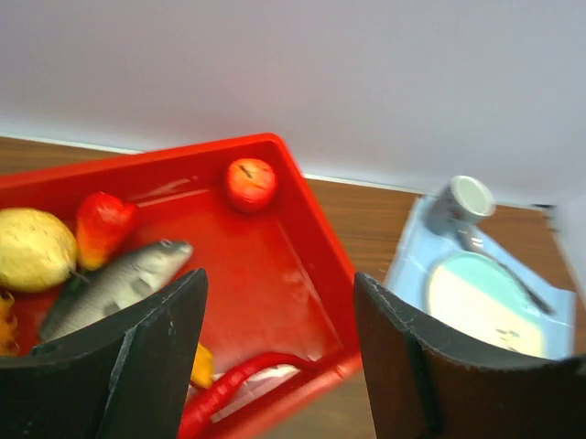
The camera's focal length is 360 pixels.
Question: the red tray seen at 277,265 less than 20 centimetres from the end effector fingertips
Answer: No.

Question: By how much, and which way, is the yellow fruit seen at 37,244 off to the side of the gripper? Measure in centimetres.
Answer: 21.5 to the left

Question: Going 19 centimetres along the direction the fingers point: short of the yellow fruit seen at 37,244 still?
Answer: No.

